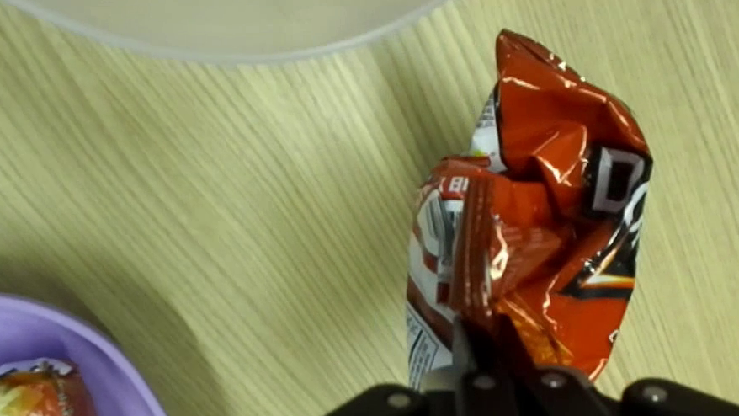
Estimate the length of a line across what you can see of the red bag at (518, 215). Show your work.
Actual size ≈ 6.0 cm
Edge pixels: (418, 201), (639, 234)
Apparent size = √((639 - 418)² + (234 - 201)²) = 223 px
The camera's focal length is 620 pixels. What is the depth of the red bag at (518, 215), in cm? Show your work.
Distance from the camera = focal length × actual size / apparent size = 620 × 6.0 / 223 = 16.7 cm
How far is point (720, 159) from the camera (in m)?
0.30
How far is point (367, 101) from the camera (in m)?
0.25
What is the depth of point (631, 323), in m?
0.32
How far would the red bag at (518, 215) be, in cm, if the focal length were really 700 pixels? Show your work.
Distance from the camera = focal length × actual size / apparent size = 700 × 6.0 / 223 = 18.8 cm
